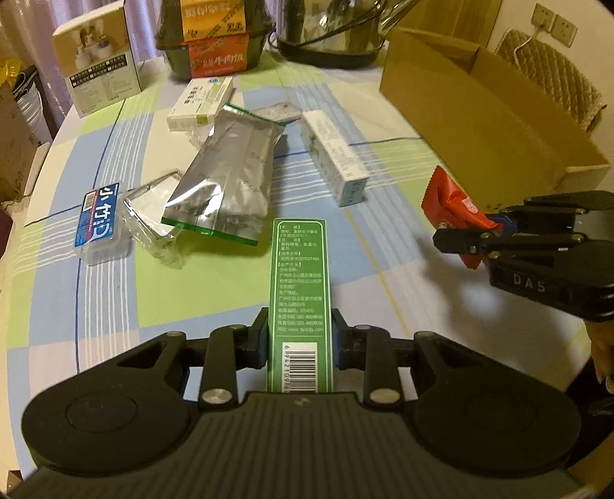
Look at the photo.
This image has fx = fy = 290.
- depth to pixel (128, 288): 22.4 centimeters
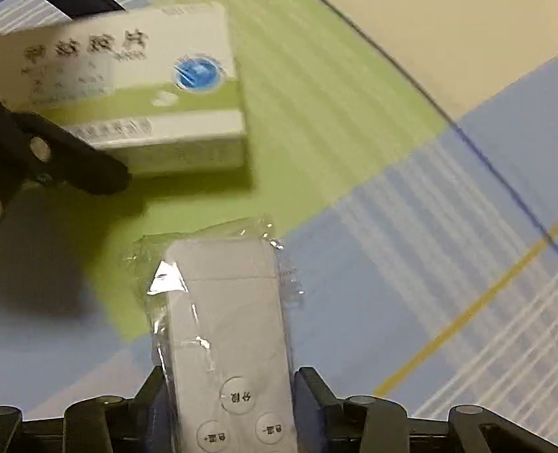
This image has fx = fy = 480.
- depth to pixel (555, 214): 19.9 centimeters
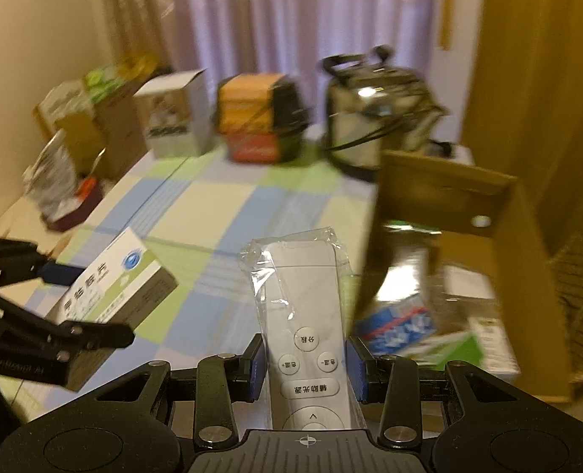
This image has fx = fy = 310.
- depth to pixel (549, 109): 51.7 centimeters
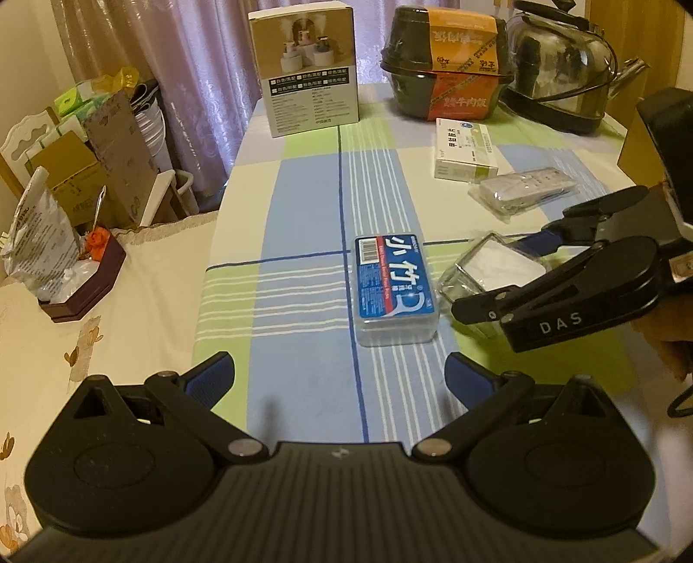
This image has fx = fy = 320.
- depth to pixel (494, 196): 28.2 centimeters
